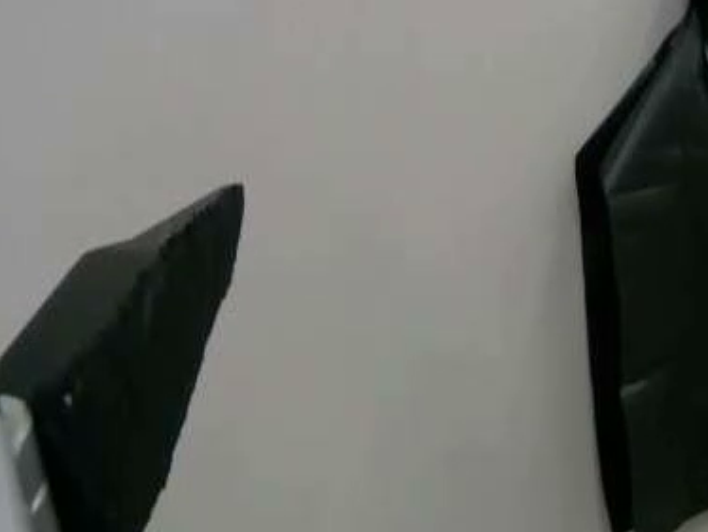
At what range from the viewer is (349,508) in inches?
20.87

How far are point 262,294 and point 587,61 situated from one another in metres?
0.325

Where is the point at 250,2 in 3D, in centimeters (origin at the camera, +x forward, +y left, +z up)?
(50.2, 8.2, 16.1)

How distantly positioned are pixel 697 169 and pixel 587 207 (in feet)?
0.330

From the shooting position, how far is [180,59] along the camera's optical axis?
19.69 inches

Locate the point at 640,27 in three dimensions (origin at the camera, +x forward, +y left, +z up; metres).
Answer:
(0.526, -0.266, 0.165)

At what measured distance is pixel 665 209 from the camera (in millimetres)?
494

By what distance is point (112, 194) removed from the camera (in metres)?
0.503

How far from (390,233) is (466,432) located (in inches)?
5.77

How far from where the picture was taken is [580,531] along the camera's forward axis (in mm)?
546

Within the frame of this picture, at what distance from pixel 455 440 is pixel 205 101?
0.981ft

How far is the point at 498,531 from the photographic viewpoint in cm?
54.1

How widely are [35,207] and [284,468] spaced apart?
9.74 inches

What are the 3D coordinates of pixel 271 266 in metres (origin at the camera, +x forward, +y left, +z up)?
(0.515, 0.065, 0.001)

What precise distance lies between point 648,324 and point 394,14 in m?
0.293

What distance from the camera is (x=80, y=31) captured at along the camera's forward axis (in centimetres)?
49.3

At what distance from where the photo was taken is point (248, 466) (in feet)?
1.713

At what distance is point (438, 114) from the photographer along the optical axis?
1.699ft
